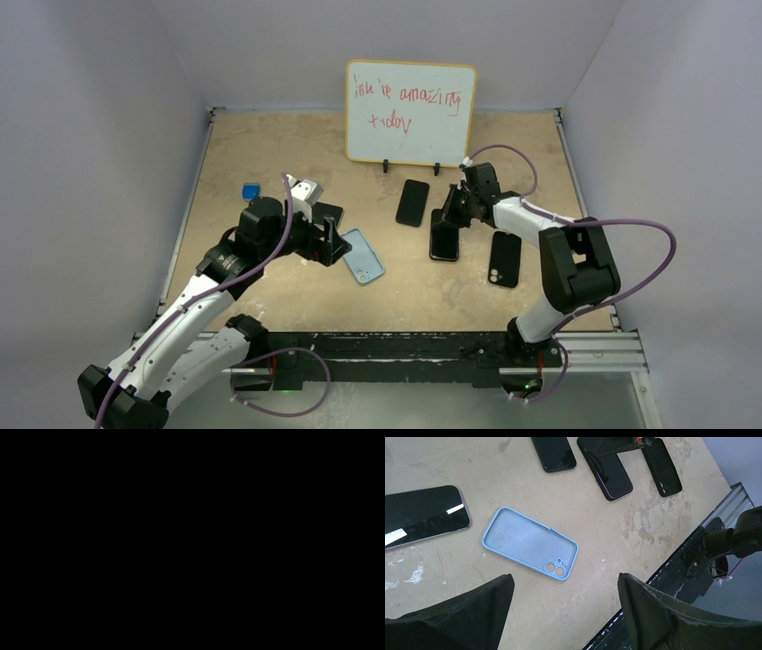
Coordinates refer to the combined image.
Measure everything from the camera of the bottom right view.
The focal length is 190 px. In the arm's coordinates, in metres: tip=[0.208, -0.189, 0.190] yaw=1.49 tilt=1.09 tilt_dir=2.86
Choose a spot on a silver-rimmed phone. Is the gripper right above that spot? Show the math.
Silver-rimmed phone: pixel (423, 514)
Going straight down, the gripper lands at: (530, 582)
Gap right in the picture ≈ -0.156 m
Gap up in the picture ≈ 0.090 m
Picture right, in the arm's axes = (cos(yaw), sin(yaw)) = (cos(1.49), sin(1.49)) = (0.081, 0.997)
Picture up, in the arm's axes = (-sin(yaw), cos(yaw)) = (-0.997, 0.081)
Move = gap right · picture right + gap up · picture up = -0.156 · (0.081, 0.997) + 0.090 · (-0.997, 0.081) = (-0.102, -0.148) m
Target = tip + move = (0.208, -0.189) + (-0.102, -0.148) = (0.106, -0.337) m
Length of the move = √((-0.102)² + (-0.148)²) = 0.180 m
Lined up (within 0.02 m)? 0.180 ≥ 0.02, so no
